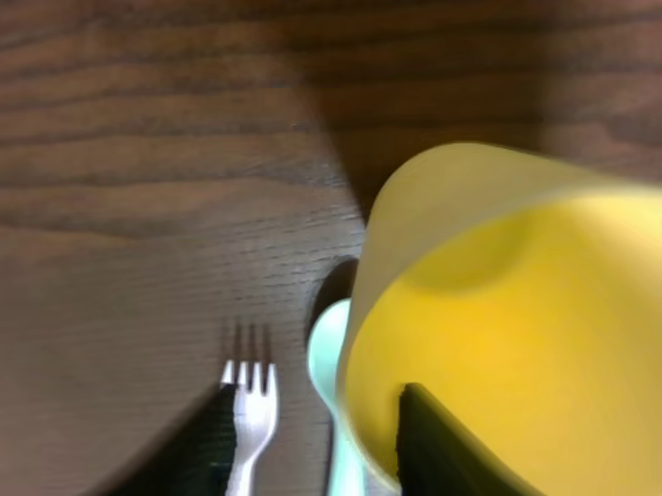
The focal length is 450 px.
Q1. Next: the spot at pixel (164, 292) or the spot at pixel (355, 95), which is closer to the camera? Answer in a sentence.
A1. The spot at pixel (355, 95) is nearer the lens.

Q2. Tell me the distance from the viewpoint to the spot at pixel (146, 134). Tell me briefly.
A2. Approximately 14.5 centimetres.

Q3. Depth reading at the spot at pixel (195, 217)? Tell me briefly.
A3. 15.7 centimetres from the camera.

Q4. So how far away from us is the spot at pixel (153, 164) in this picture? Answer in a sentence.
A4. I'd say 15.0 centimetres.

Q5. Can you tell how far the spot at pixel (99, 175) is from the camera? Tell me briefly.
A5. 15.1 centimetres, roughly.

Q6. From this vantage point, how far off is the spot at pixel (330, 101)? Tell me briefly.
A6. 14.2 centimetres or so.

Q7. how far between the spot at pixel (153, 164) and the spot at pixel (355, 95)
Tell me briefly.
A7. Looks like 7.1 centimetres.

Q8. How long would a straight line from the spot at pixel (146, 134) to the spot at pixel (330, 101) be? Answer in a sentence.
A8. That's roughly 6.1 centimetres.

